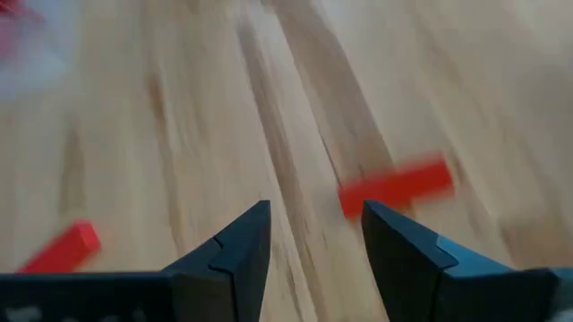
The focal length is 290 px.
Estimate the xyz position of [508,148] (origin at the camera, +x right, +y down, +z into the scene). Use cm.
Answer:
(15.4, -0.9, 20.5)

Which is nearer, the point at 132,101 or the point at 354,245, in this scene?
the point at 354,245

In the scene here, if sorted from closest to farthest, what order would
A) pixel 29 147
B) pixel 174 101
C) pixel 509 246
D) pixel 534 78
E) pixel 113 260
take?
1. pixel 509 246
2. pixel 534 78
3. pixel 113 260
4. pixel 174 101
5. pixel 29 147

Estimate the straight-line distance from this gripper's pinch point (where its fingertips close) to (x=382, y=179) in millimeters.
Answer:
109

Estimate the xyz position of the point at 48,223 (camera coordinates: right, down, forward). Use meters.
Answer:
(-0.230, 0.058, 0.271)

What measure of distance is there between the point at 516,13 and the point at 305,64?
174 millimetres

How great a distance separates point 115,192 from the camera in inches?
10.43

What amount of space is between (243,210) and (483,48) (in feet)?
0.757

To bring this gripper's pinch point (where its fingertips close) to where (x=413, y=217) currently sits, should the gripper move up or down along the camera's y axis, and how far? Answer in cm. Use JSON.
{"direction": "down", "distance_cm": 2.1}

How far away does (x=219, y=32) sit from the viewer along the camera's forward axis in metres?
0.294

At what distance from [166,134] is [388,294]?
9.68 inches

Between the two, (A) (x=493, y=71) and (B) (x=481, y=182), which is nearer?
(B) (x=481, y=182)

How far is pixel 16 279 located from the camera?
1.40 inches

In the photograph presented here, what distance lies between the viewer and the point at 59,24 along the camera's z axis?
34.0 centimetres

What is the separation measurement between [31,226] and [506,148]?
0.414 metres

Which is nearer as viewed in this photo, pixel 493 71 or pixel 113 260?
pixel 493 71

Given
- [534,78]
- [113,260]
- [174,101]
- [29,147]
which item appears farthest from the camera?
[29,147]

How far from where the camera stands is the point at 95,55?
0.324 meters

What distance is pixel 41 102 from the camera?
0.320 m

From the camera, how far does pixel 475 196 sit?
20.1 centimetres

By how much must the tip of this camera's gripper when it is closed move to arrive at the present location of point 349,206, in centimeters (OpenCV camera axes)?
(3.0, 1.3, 9.5)

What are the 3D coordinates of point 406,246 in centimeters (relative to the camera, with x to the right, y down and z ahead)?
(2.8, 2.1, 7.2)

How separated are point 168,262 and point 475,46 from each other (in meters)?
0.303

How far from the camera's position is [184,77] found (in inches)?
11.27

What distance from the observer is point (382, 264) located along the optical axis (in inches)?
3.40

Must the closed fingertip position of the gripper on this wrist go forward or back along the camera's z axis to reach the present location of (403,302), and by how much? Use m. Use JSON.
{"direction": "back", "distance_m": 0.034}

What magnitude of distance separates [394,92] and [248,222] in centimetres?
19.2
